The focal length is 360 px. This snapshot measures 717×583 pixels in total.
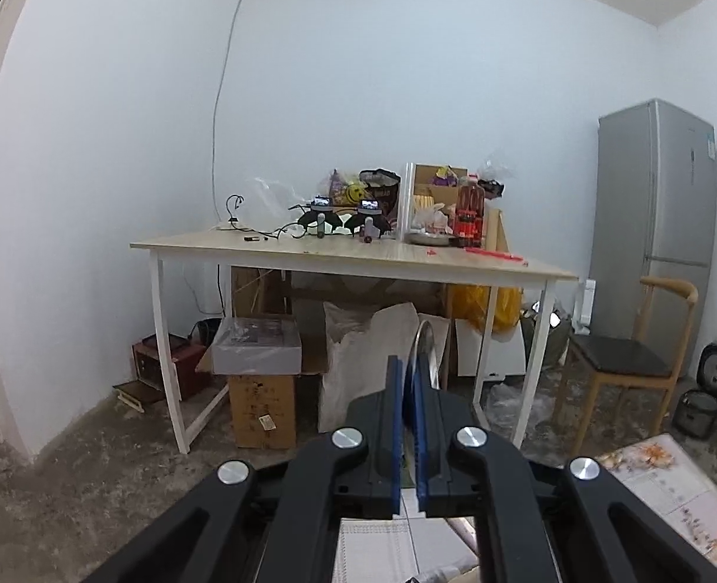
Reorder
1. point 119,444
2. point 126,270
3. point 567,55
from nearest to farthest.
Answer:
point 119,444
point 126,270
point 567,55

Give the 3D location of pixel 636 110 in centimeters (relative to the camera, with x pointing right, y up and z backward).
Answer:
(150.6, 100.9, -137.1)

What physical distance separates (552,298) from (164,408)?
1.48m

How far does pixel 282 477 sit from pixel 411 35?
95.46 inches

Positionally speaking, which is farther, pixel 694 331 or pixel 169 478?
pixel 694 331

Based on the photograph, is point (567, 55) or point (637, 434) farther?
point (567, 55)

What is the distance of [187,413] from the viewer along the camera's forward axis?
50.12 inches

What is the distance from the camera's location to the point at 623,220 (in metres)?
1.62

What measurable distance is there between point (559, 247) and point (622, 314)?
589 mm

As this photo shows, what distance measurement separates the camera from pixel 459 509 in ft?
0.22

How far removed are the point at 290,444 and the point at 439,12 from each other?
2.51 meters

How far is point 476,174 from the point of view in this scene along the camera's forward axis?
174.0cm

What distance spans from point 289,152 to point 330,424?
1557mm

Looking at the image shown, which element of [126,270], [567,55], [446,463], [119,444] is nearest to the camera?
[446,463]

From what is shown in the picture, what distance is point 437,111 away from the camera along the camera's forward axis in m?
1.91

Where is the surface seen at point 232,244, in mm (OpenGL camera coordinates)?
(-346, 126, -943)

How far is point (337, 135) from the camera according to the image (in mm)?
1997

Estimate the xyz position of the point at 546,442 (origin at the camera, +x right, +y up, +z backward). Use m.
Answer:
(0.716, -0.602, -1.190)

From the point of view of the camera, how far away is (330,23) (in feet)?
6.10

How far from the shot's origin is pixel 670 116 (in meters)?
1.19

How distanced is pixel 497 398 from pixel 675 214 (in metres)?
1.36

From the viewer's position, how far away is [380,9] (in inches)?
71.36

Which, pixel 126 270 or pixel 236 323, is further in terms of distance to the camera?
pixel 126 270
